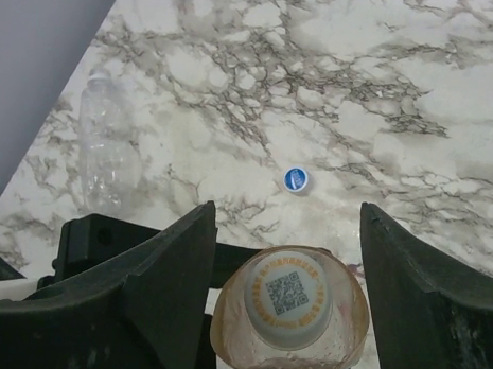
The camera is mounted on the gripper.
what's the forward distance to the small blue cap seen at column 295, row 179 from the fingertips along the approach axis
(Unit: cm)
20.2
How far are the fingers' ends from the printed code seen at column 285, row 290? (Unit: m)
0.026
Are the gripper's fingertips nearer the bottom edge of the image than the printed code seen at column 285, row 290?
no
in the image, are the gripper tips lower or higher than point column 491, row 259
higher
